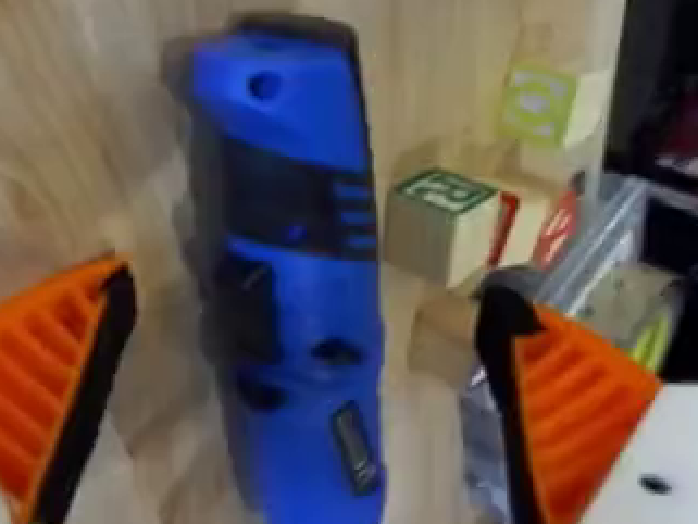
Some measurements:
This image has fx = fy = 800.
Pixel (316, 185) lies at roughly 19.2 centimetres from the camera.
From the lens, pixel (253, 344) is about 21.4 centimetres away.
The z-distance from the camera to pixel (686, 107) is 353.6 centimetres.
